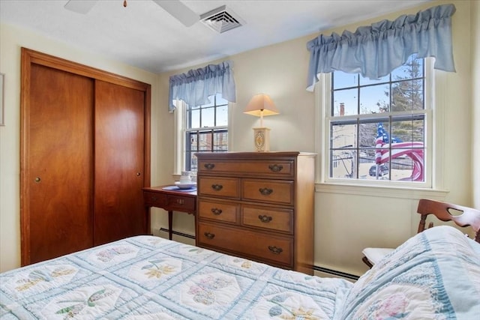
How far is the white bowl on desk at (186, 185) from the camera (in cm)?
287.9
